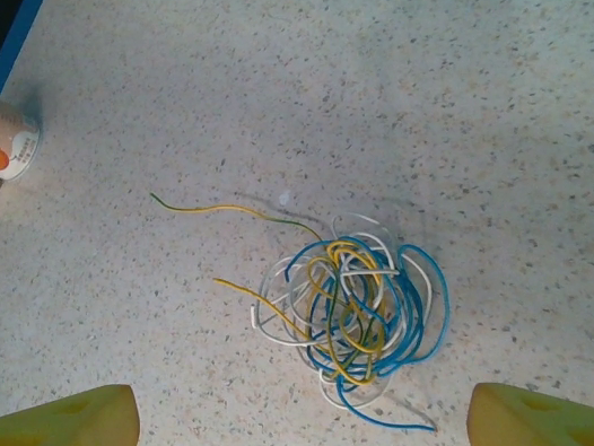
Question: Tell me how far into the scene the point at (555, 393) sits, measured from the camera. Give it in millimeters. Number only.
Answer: 183

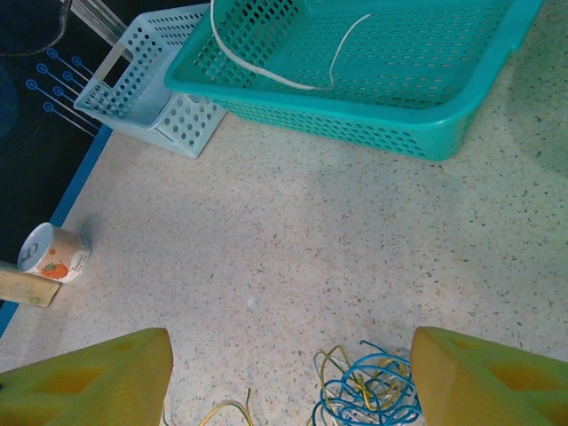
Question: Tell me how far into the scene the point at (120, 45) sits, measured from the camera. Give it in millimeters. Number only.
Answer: 611

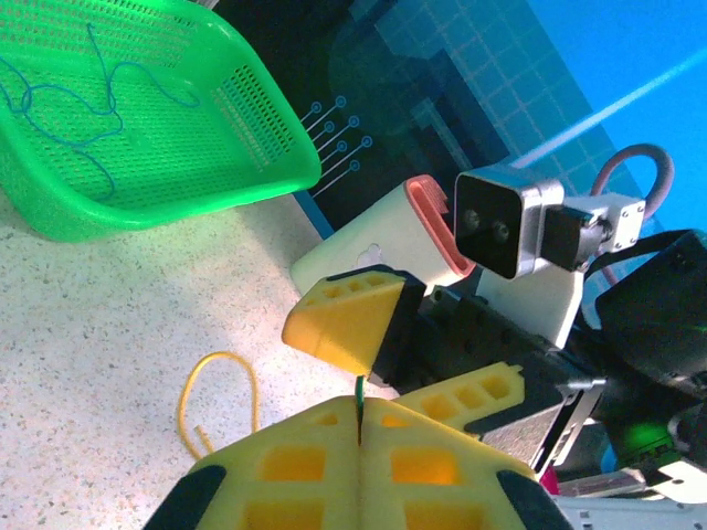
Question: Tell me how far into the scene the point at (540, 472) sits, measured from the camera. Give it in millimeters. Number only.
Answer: 160

